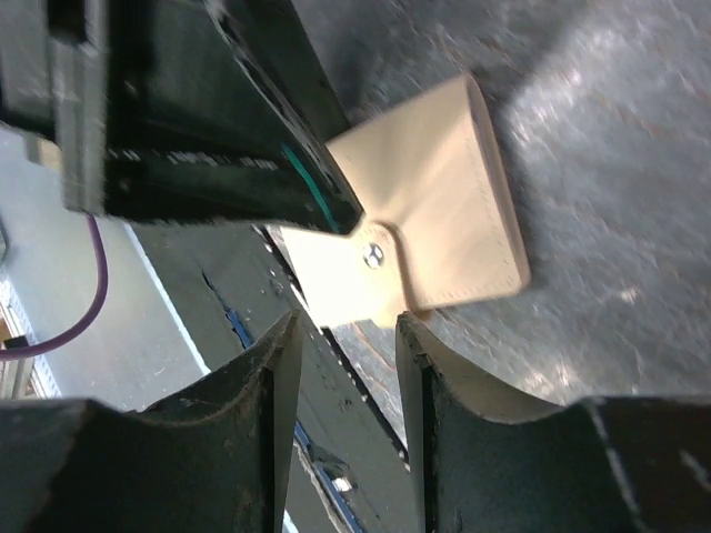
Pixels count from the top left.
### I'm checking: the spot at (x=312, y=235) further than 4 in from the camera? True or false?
True

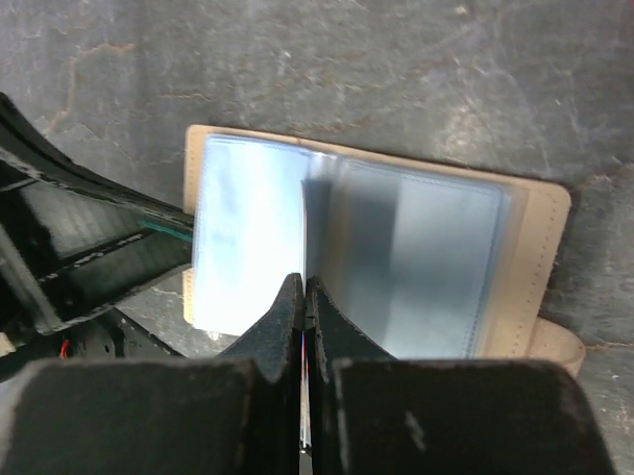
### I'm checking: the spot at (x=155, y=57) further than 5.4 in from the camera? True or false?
True

